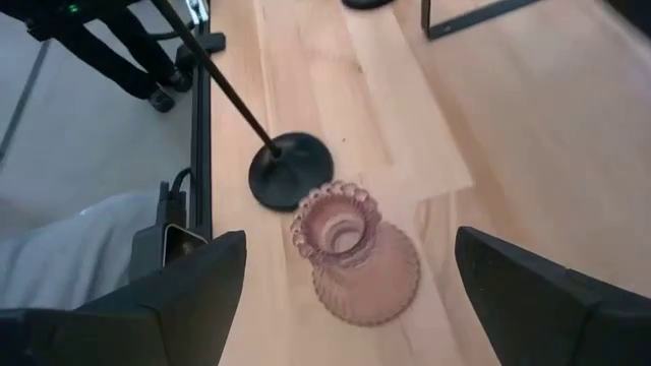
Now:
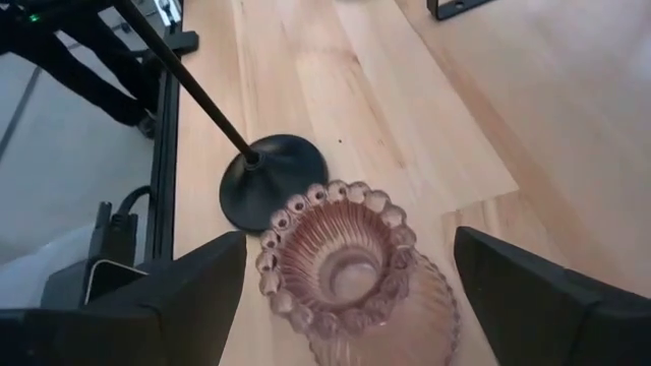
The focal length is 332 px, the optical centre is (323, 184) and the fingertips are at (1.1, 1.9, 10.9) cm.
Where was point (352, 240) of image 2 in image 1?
[346, 217]
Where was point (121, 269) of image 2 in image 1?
[183, 233]
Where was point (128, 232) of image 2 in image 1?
[181, 205]
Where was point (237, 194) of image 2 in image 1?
[264, 179]
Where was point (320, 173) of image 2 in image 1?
[328, 166]
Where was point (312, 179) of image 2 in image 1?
[322, 170]
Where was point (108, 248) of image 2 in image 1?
[169, 216]
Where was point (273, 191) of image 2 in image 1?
[293, 178]
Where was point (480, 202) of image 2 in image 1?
[446, 194]
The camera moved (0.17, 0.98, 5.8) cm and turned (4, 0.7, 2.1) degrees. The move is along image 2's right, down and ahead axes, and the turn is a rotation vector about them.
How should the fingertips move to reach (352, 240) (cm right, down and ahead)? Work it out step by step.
Same point in image 1: (346, 217)
Lens distortion: small
With the camera's turn undone = (346, 217) rotated by (-4, -0.7, -2.1) degrees = (344, 240)
Disparity in x = 344 - 352 = -8 px, too small to triangulate
Estimated depth ≈ 10.7 cm
Right of the camera = (x - centre x) × depth / focal length = (352 - 323) × 10.7 / 332 = 0.9 cm
Down from the camera = (y - centre y) × depth / focal length = (240 - 184) × 10.7 / 332 = 1.8 cm
From the fingertips = (right, down, depth) - fingertips = (0.9, 1.8, 10.7) - (1.1, 1.9, 10.9) = (-0.2, -0.1, -0.2) cm
Would closing now pinch that exact spot? yes
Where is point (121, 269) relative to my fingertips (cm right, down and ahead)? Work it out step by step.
Same point in image 1: (183, 233)
Lens distortion: small
With the camera's turn undone = (183, 233) rotated by (-4, -0.7, -2.1) degrees = (179, 263)
Disparity in x = 179 - 121 = 58 px
Pixels from centre = 179 - 323 = -144 px
Depth = (focal length × move right - pixels from centre × move ahead) / disparity = (332 × 0.17 - (-144) × 5.8) / 58 = (56.44 - (-835.2)) / 58 = 891.64 / 58 = 15.4 cm
Right of the camera = (x - centre x) × depth / focal length = (121 - 323) × 15.4 / 332 = -9.4 cm
Down from the camera = (y - centre y) × depth / focal length = (269 - 184) × 15.4 / 332 = 3.9 cm
From the fingertips = (right, down, depth) - fingertips = (-9.4, 3.9, 15.4) - (1.1, 1.9, 10.9) = (-10.5, 2.0, 4.5) cm
Would closing now pinch that exact spot? no
